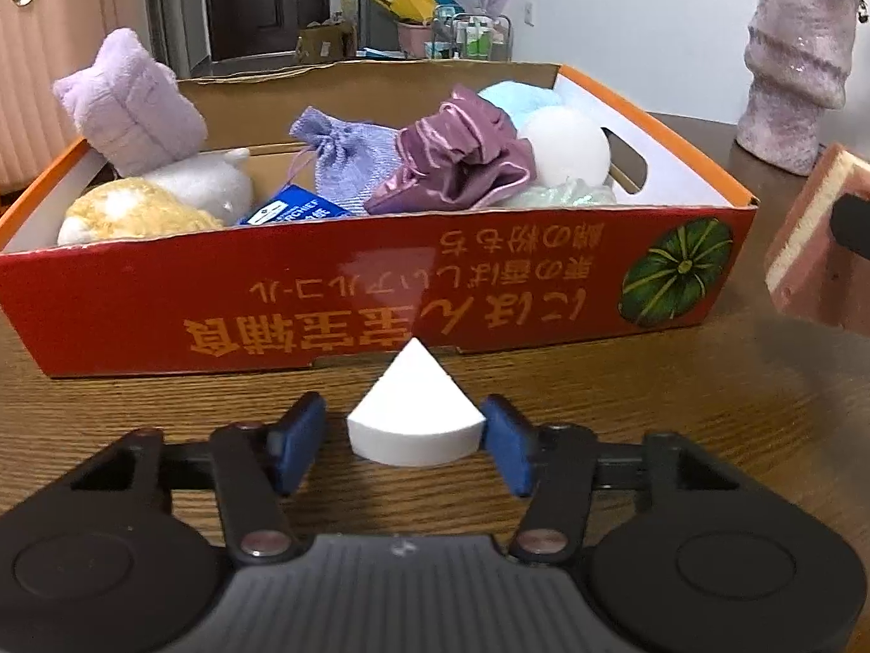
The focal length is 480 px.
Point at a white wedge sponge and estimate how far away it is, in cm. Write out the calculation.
Location: (413, 411)
Edge pixels: (376, 462), (455, 383)
Span in pixels = √((455 - 376)² + (462 - 383)²) = 112 px
True span ≈ 3.7 cm
Distance from the camera = focal length × true span / span in pixels = 480 × 3.7 / 112 = 15.9 cm
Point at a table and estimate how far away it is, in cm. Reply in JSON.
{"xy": [92, 435], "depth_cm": 15.3}
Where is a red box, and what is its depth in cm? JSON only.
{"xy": [282, 302], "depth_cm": 15.8}
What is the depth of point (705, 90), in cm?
75.3
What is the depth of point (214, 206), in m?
0.225
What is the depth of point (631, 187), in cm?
25.5
